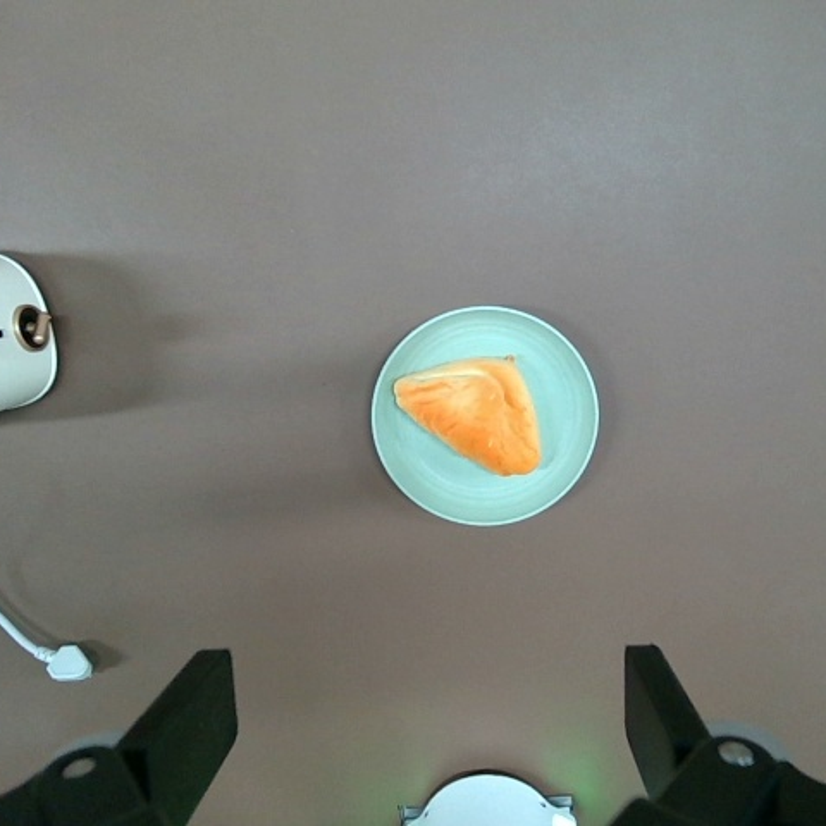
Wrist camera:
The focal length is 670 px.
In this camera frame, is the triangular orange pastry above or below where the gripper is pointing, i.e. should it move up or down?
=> up
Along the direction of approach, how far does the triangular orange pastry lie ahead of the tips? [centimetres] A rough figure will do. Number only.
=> 41
